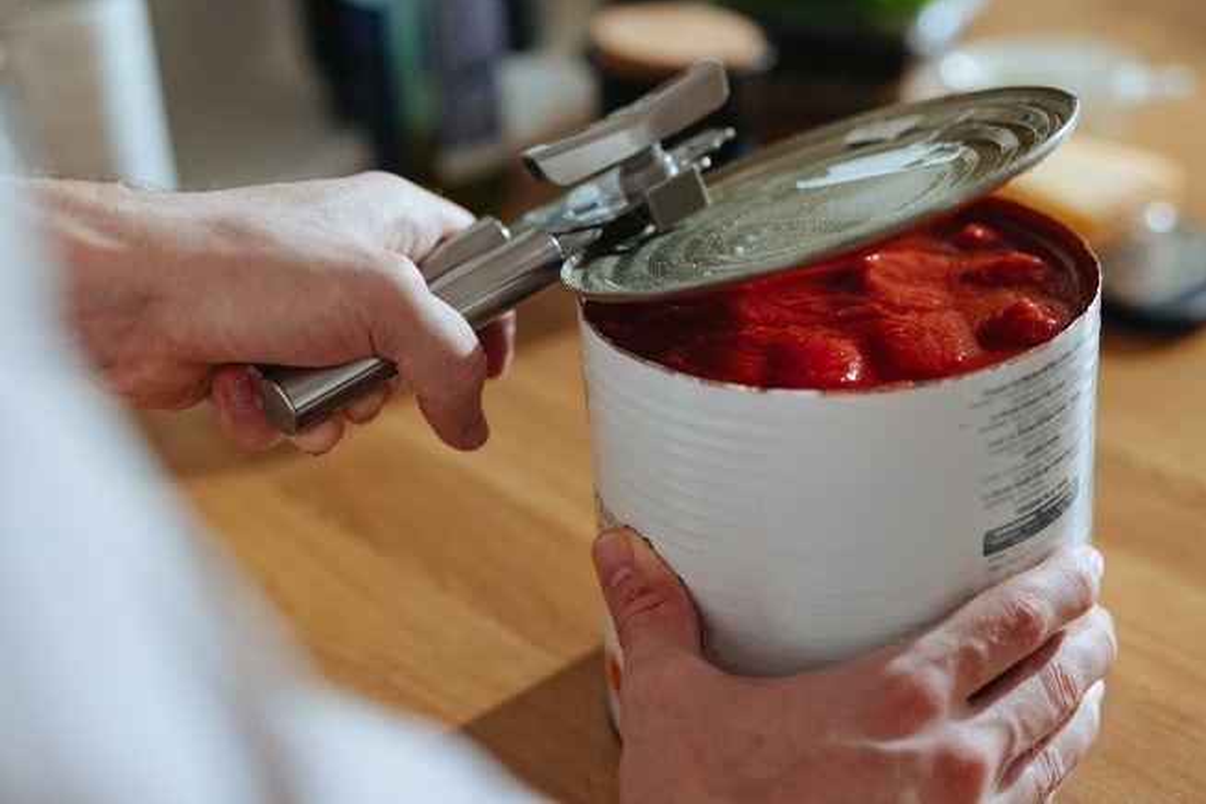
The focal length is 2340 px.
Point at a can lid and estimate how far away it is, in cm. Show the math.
Pixel: (834, 190)
Opposite edges: (572, 290), (1077, 102)
Size in the image = √((1077 − 572)² + (290 − 102)²) = 539 px
True size ≈ 16.0 cm
Depth = focal length × true size ÷ size in the image = 2340 × 16.0 ÷ 539 = 69.5 cm
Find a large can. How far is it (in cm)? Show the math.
Pixel: (851, 474)
Opposite edges: (602, 530), (1094, 402)
Size in the image = √((1094 − 602)² + (530 − 402)²) = 508 px
True size ≈ 14.2 cm
Depth = focal length × true size ÷ size in the image = 2340 × 14.2 ÷ 508 = 65.4 cm
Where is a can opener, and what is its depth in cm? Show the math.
Pixel: (544, 231)
Opposite edges: (271, 419), (725, 98)
Size in the image = √((725 − 271)² + (419 − 98)²) = 556 px
True size ≈ 17.1 cm
Depth = focal length × true size ÷ size in the image = 2340 × 17.1 ÷ 556 = 72.0 cm
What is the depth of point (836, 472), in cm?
63.6
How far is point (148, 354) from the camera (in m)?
0.714
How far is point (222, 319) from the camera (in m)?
0.695
